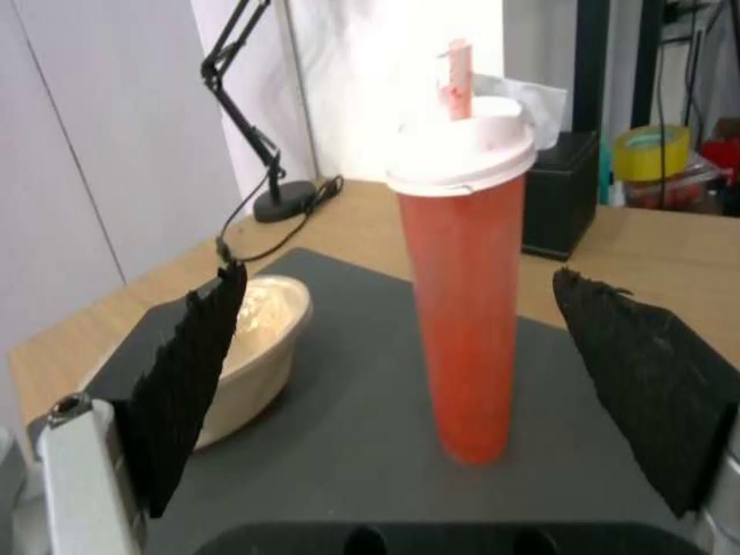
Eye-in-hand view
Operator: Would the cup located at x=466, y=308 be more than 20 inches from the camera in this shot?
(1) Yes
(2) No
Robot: 2
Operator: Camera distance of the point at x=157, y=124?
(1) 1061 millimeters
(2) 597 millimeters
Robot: 1
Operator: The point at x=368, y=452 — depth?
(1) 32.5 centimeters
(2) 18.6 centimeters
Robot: 1
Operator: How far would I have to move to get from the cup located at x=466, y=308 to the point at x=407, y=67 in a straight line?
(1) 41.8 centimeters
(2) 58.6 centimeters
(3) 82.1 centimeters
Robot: 2
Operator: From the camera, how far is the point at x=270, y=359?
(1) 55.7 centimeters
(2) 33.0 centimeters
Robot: 2
